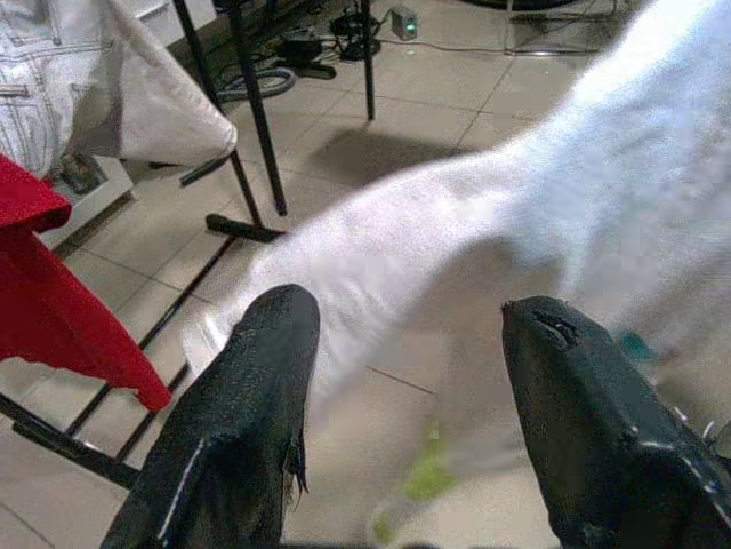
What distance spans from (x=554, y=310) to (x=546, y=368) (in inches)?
0.50

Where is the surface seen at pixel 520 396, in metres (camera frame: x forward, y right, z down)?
(0.089, 0.029, 0.024)

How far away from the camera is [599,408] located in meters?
0.06

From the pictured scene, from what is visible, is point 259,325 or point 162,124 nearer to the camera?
point 259,325

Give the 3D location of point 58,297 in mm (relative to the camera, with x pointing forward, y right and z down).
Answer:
(607, -409, 31)

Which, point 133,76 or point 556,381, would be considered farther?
point 133,76

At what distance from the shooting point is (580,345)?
0.07 meters

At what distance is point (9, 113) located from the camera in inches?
21.66

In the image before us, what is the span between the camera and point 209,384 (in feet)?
0.21

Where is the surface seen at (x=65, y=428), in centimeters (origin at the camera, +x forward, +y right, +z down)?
(91.9, -60.5, 30.7)

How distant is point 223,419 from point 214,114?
2.654ft

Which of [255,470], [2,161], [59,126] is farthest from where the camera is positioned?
[59,126]

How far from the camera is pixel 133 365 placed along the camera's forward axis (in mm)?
720

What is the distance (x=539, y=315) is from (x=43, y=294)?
0.69 metres

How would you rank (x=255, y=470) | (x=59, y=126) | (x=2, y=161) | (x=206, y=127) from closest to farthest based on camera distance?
(x=255, y=470), (x=2, y=161), (x=59, y=126), (x=206, y=127)

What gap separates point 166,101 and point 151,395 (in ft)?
1.62

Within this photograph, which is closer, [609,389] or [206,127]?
[609,389]

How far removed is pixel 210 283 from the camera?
115.8cm

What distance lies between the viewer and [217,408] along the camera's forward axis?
0.06m

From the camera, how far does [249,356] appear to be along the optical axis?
7.0 cm

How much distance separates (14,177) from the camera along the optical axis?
48.4 cm

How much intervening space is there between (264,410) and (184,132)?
2.642 ft

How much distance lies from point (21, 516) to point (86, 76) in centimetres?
75.4
